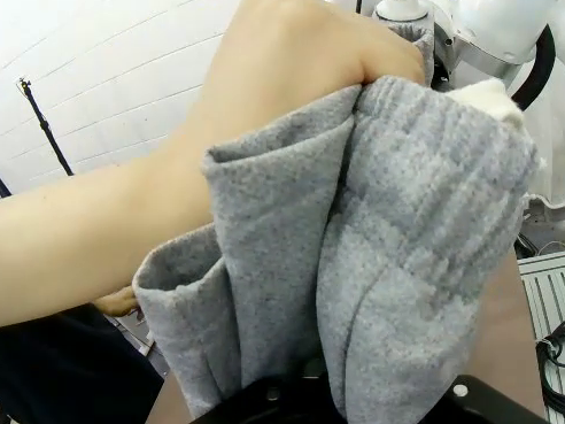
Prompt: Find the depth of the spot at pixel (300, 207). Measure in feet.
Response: 0.3 feet.

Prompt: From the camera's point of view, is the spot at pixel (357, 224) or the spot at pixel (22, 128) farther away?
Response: The spot at pixel (22, 128).

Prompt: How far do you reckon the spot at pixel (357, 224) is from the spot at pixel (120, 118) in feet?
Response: 7.0 feet.

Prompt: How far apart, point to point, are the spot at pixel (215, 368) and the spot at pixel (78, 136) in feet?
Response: 7.8 feet.

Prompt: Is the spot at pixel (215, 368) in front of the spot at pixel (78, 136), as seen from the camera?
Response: Yes.

